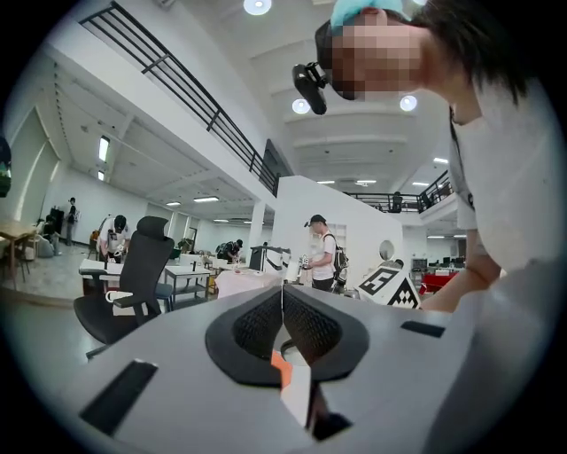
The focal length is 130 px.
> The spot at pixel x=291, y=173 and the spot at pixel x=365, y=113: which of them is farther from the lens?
The spot at pixel x=291, y=173
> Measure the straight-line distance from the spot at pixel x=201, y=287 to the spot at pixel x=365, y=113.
About 6.40 meters
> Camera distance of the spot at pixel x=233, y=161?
About 2.37 meters
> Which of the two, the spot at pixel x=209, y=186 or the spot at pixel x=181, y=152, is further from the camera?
The spot at pixel x=209, y=186
